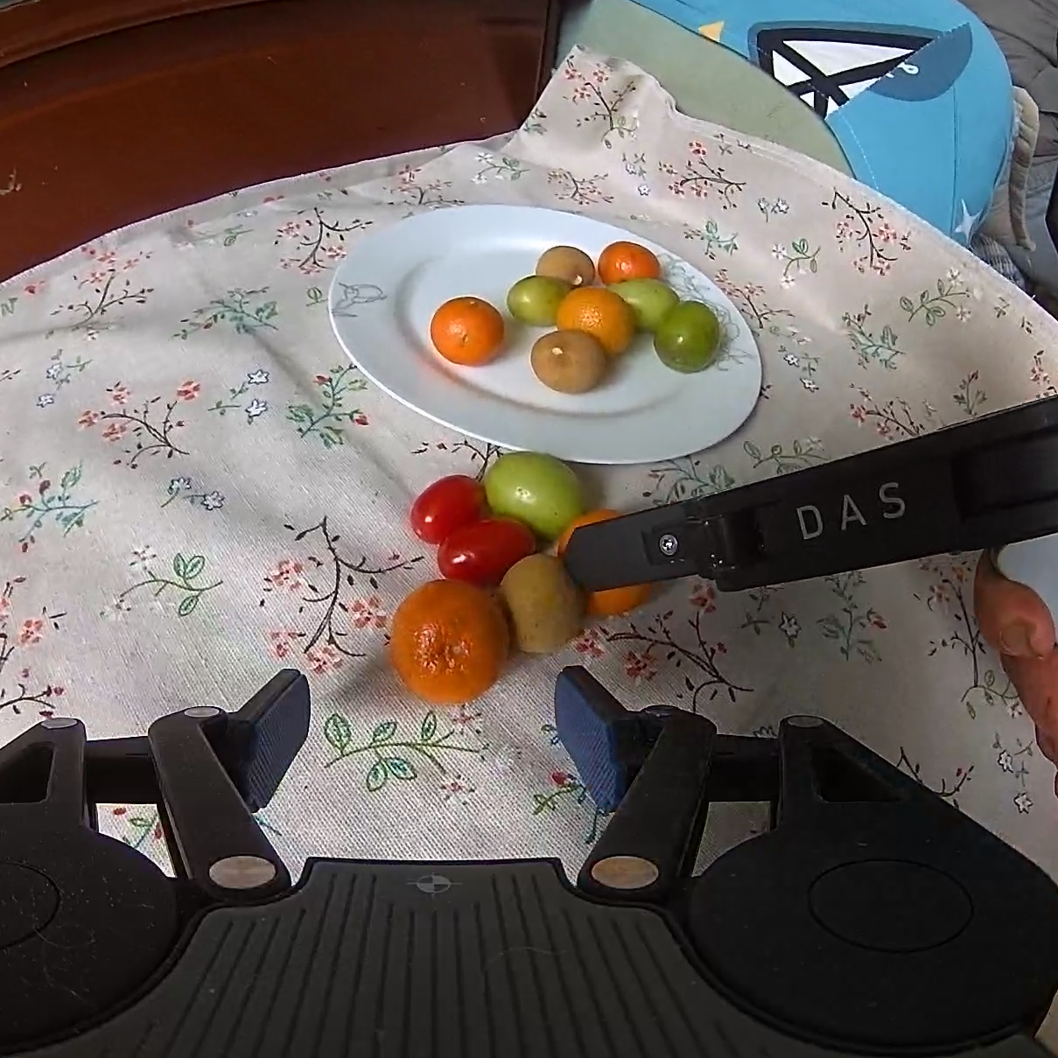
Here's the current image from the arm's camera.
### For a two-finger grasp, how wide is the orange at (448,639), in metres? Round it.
0.03 metres

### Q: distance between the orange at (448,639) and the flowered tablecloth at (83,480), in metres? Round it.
0.15 metres

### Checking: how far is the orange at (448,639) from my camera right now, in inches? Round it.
7 inches

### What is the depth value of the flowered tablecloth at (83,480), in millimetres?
221 millimetres

